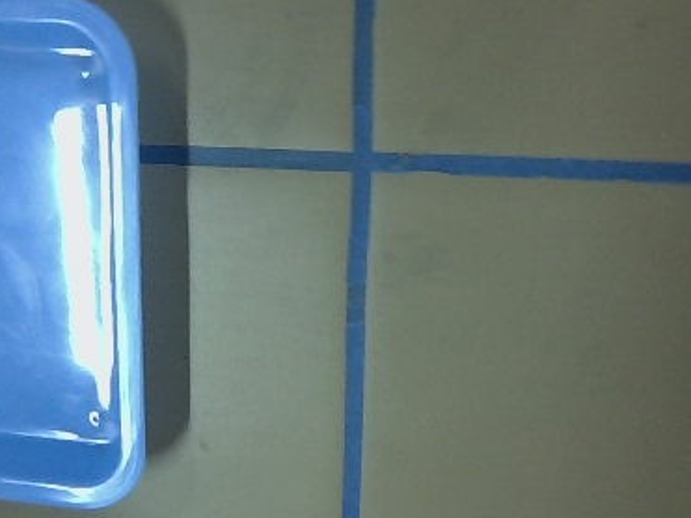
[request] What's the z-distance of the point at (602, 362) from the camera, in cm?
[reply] ~43.3 cm
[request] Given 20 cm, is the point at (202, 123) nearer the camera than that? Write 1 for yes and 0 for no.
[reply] 0
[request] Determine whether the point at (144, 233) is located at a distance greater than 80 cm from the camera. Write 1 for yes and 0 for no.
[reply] 0
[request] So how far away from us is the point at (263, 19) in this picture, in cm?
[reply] ~41.4 cm
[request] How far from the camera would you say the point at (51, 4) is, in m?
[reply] ~0.394 m
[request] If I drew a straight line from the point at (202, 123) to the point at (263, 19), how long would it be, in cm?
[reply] ~6.0 cm
